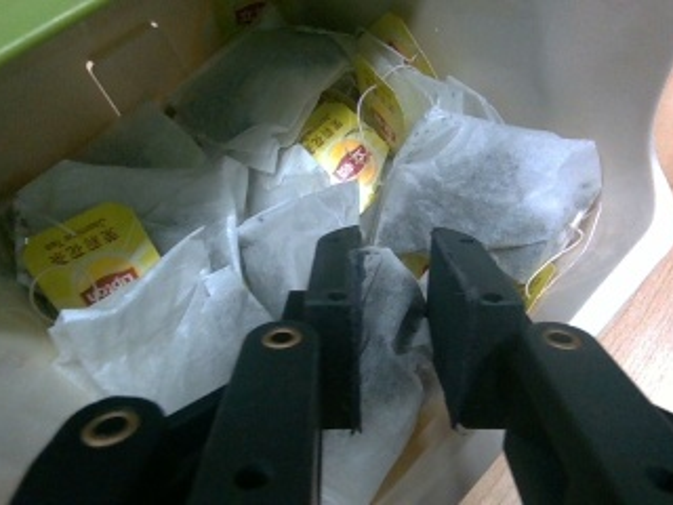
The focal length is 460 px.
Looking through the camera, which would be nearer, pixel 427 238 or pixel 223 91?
pixel 427 238

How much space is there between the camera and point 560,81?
0.352ft

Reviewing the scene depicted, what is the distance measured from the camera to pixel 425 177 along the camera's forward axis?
115mm

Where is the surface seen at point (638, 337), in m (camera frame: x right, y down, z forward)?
(0.103, 0.029, 0.150)

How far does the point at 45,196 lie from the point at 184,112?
0.159ft

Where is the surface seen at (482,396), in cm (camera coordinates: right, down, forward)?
(2.5, 2.5, 7.8)

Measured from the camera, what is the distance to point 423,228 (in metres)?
0.117

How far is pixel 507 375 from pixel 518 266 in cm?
4.9

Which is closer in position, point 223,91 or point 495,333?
point 495,333

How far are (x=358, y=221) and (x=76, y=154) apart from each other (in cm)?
9.5

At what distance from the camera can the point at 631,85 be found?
0.095 metres

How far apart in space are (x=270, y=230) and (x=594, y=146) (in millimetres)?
85

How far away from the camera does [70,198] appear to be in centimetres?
12.1

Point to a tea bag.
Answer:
(392, 316)

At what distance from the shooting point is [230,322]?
11.0 centimetres

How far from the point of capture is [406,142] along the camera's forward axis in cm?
11.5

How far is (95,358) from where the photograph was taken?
3.72 inches
